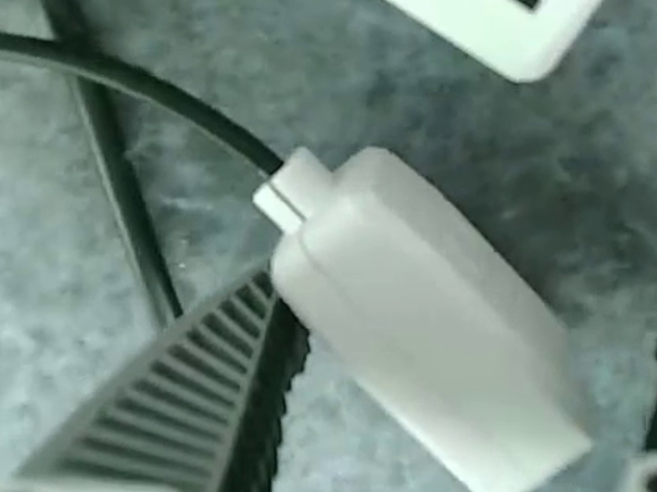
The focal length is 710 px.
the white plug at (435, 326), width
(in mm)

~26 mm

